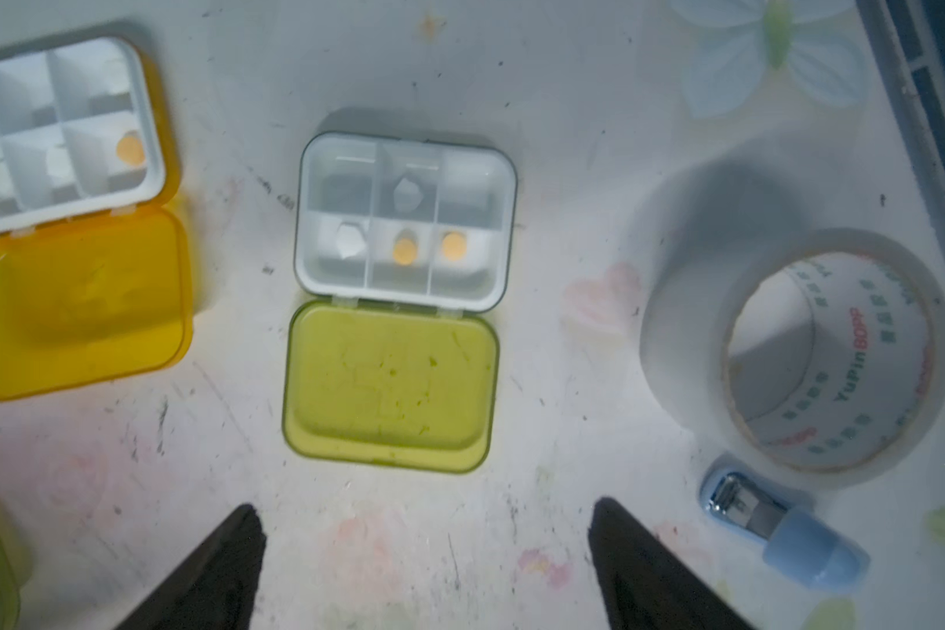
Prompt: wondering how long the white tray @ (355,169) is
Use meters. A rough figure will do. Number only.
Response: 0.10

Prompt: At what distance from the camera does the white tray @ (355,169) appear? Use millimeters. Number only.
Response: 180

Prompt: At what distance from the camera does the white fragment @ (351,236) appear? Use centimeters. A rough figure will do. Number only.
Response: 18

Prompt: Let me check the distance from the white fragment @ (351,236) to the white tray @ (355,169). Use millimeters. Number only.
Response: 29

